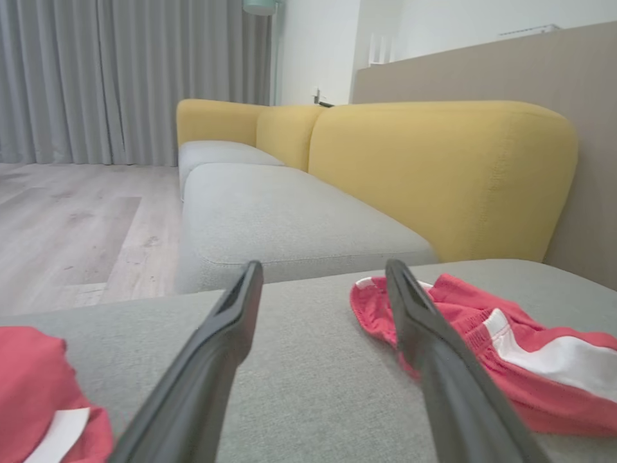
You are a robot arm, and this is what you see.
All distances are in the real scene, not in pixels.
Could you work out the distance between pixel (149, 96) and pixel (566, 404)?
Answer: Just about 361.6 centimeters.
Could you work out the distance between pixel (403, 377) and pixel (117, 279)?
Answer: Just about 112.8 centimeters.
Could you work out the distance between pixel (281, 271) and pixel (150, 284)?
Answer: Just about 70.8 centimeters.
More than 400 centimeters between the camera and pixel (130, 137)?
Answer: no
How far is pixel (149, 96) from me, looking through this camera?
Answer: Close to 307.1 centimeters.
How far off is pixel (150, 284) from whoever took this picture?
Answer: Around 108.1 centimeters.
